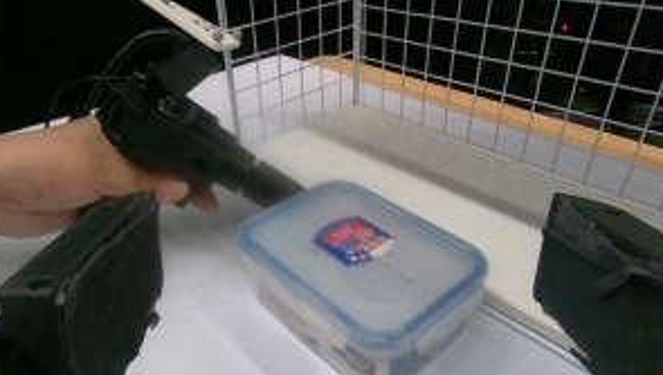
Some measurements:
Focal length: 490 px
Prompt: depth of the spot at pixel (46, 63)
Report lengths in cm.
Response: 75.1 centimetres

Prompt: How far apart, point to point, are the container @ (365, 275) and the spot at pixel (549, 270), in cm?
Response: 15.5 centimetres

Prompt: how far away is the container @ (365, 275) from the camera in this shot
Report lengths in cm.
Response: 24.6 centimetres

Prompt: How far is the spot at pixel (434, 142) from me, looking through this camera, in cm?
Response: 45.0 centimetres

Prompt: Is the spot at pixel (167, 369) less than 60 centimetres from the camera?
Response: yes

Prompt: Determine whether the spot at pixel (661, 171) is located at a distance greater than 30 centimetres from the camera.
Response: yes

